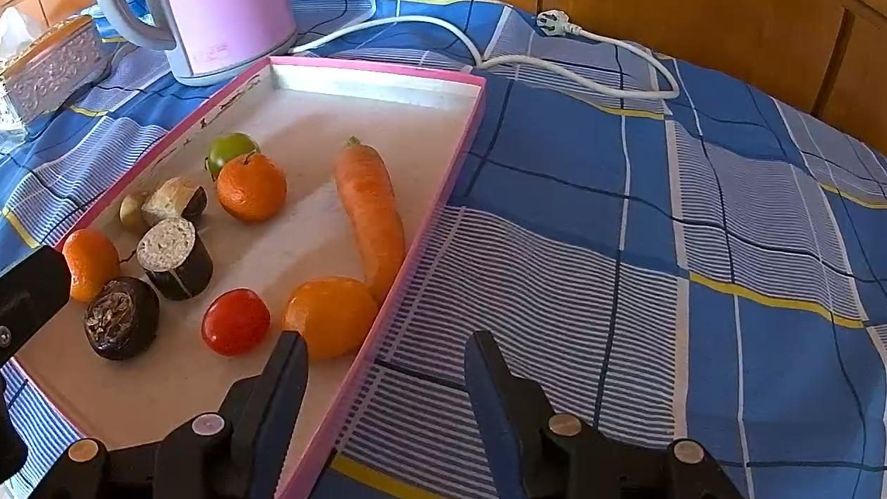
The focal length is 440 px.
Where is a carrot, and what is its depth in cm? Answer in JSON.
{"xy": [365, 189], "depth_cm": 21.7}
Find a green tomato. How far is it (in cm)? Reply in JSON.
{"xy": [227, 148], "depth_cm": 24.4}
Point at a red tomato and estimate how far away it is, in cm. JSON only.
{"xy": [235, 323], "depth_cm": 17.2}
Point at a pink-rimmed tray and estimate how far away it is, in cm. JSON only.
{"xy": [297, 106], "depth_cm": 33.0}
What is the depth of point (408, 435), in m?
0.154
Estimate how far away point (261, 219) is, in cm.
23.4
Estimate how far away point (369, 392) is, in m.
0.169
